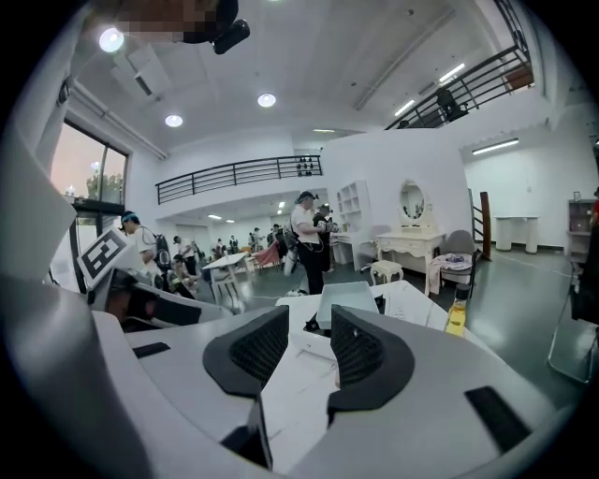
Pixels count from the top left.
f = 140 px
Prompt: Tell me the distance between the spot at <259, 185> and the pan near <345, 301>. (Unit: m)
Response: 4.59 m

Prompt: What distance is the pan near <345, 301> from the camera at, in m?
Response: 0.43 m

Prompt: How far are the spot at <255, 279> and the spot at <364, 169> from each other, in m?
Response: 3.61 m

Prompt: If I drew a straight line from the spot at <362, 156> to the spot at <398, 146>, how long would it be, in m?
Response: 0.93 m

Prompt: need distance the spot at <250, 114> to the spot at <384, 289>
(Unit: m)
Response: 5.69 m

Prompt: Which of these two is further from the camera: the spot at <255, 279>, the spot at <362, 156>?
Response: The spot at <255, 279>

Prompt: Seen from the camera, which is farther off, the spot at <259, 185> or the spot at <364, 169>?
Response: The spot at <259, 185>

